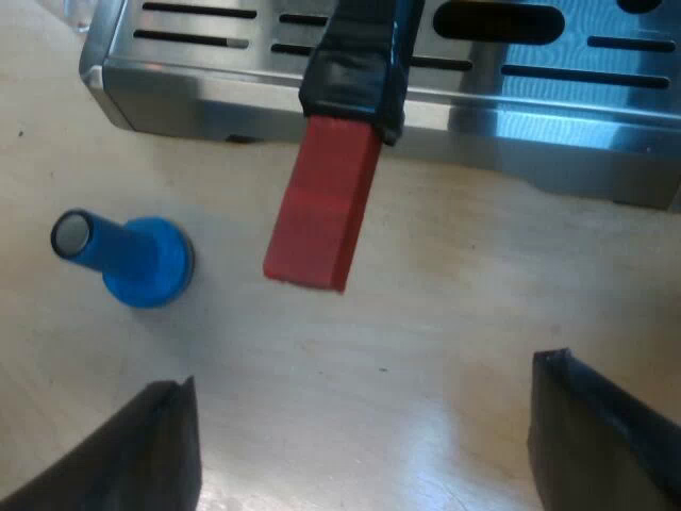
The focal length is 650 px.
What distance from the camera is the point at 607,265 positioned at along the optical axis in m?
0.309

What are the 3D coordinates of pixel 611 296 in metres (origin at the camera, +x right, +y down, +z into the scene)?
(0.122, 0.013, 0.305)

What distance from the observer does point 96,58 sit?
1.141 ft

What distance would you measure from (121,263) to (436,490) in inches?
7.54

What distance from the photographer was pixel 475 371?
315 mm

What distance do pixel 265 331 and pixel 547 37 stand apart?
198 millimetres

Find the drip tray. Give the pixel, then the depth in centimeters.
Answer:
(532, 106), 27.7 centimeters

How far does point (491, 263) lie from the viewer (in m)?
0.324

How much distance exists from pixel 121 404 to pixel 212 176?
138 millimetres

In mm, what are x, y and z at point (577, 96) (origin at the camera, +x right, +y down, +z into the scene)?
(94, -71, 271)

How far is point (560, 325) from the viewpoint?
309mm

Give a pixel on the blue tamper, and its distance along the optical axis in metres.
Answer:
(133, 256), 0.336 metres

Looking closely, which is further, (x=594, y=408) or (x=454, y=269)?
(x=454, y=269)

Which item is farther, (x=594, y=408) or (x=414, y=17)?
(x=414, y=17)

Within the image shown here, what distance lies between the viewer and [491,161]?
30.3 centimetres

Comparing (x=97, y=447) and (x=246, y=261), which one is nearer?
(x=97, y=447)

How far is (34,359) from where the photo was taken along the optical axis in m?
0.385

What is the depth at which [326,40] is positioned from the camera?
0.186 metres

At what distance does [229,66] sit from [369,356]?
0.161m
